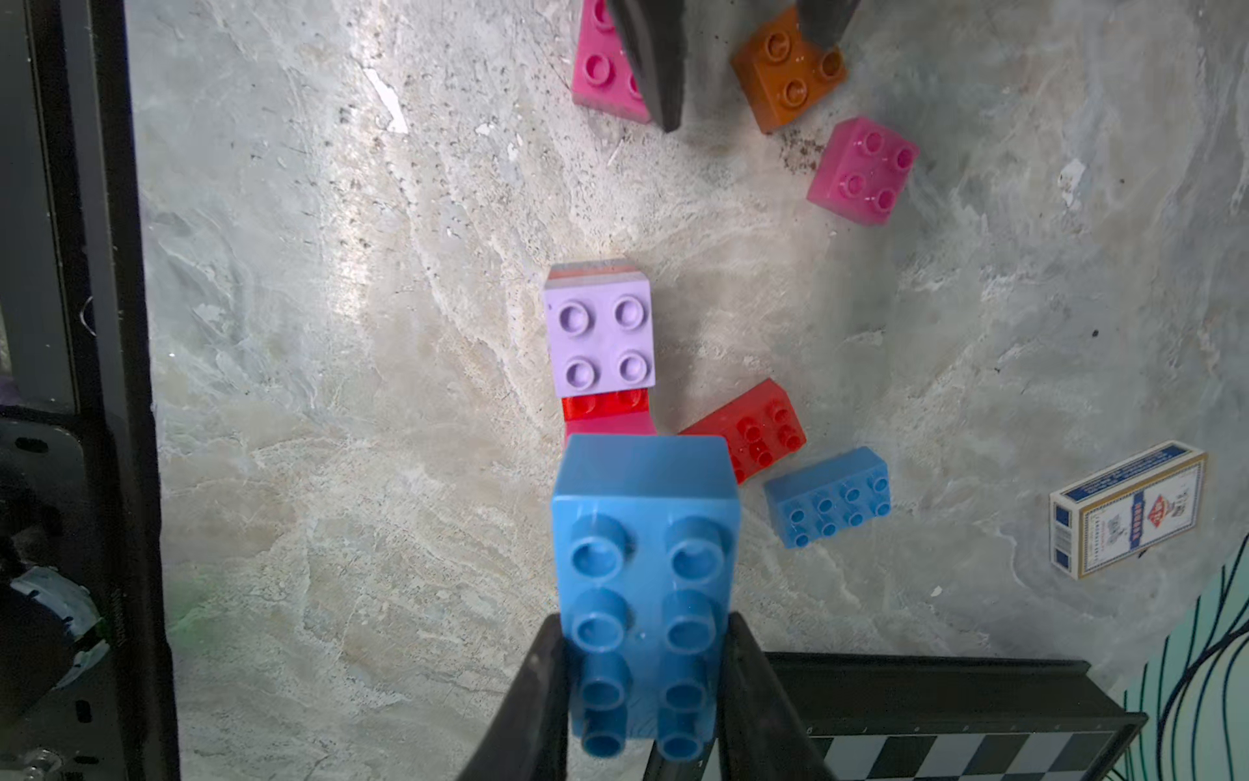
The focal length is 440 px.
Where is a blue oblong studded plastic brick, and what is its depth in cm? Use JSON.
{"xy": [644, 502], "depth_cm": 7.6}
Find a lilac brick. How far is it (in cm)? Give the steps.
Position in the image: (600, 337)
Opposite edges: (548, 332), (652, 322)
Apparent size = √((652 - 548)² + (332 - 322)²) = 104 px
Actual size ≈ 3.5 cm
Depth = focal length · actual size / apparent size = 440 · 3.5 / 104 = 14.8 cm
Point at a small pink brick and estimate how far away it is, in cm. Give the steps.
Position in the image: (869, 158)
Opposite edges: (823, 153), (902, 190)
Apparent size = √((902 - 823)² + (190 - 153)²) = 87 px
Actual size ≈ 3.7 cm
Depth = focal length · actual size / apparent size = 440 · 3.7 / 87 = 18.7 cm
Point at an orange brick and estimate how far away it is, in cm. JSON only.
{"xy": [787, 71], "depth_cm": 16.8}
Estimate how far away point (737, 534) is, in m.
0.078
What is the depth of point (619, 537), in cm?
7.6
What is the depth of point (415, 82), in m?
0.169
